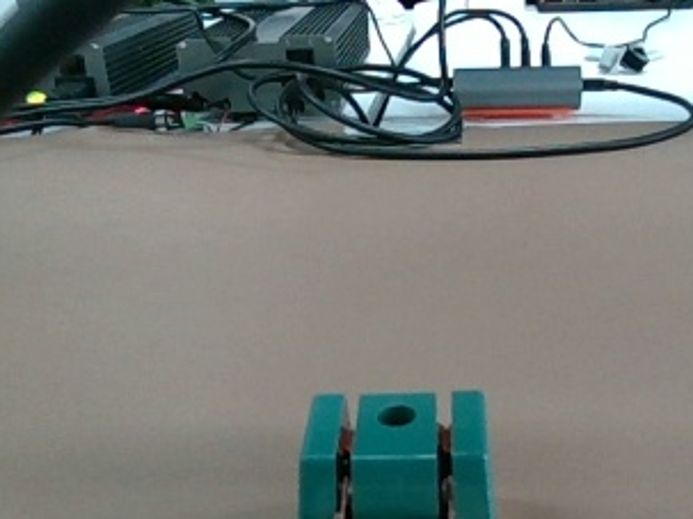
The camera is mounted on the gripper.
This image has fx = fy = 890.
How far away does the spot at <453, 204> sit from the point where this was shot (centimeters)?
47.3 cm or so.
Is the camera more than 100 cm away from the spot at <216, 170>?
No
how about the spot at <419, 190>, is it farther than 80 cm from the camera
No
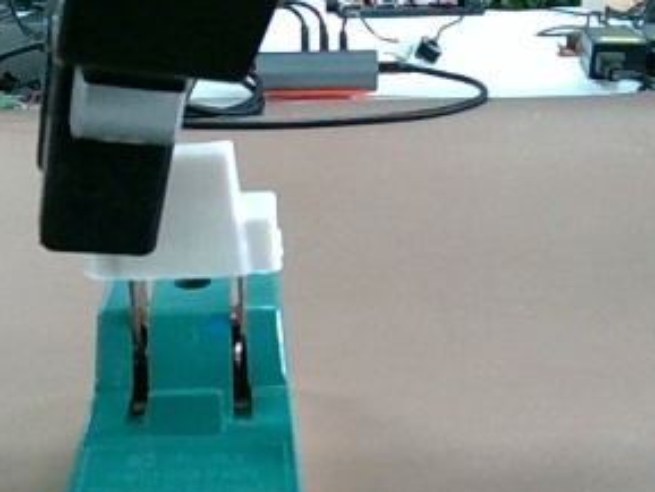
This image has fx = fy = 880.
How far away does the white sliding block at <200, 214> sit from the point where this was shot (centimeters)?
18.4 cm or so.
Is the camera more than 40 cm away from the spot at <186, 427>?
No
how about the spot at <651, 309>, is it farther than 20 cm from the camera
Yes
